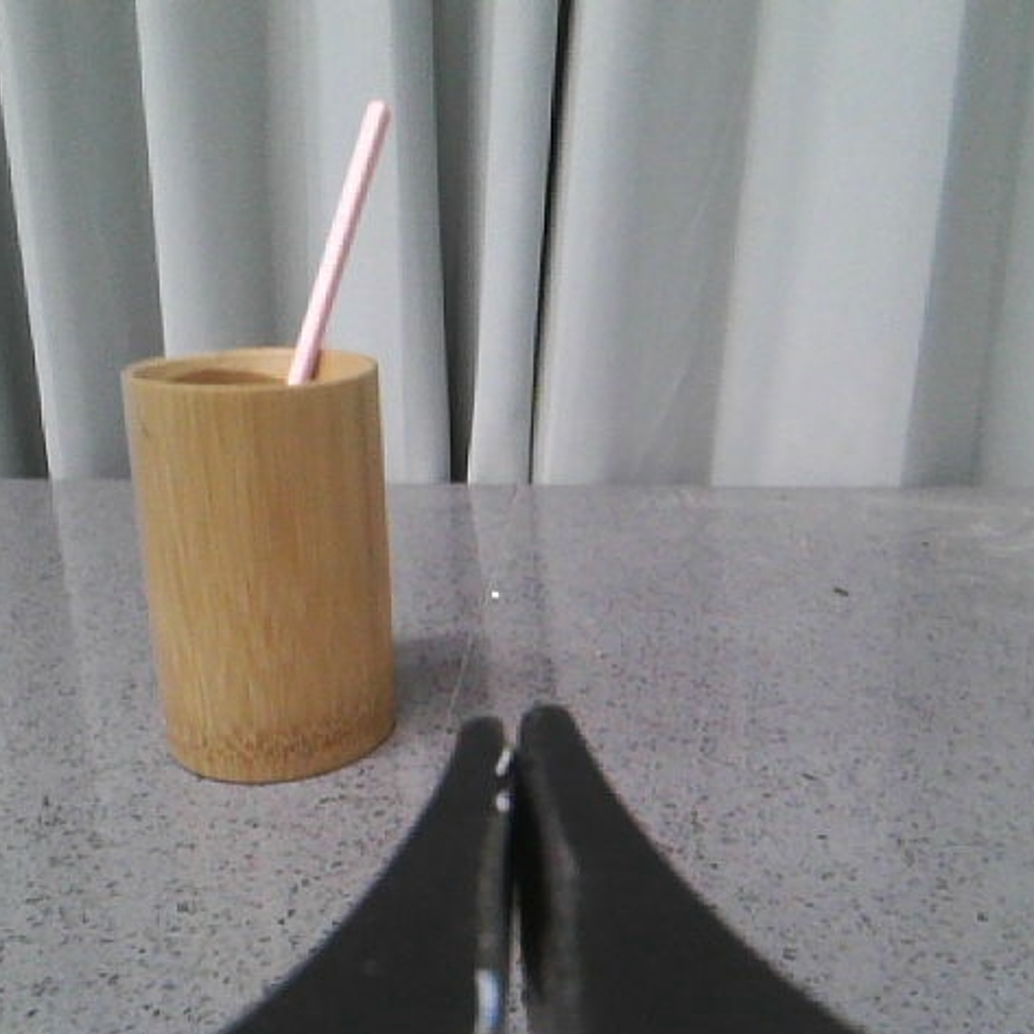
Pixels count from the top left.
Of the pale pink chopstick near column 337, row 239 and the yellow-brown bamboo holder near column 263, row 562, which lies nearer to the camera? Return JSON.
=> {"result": "yellow-brown bamboo holder"}
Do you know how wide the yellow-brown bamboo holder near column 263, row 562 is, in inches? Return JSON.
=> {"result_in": 3.0}
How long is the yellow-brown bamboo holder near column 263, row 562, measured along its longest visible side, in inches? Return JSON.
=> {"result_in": 5.9}
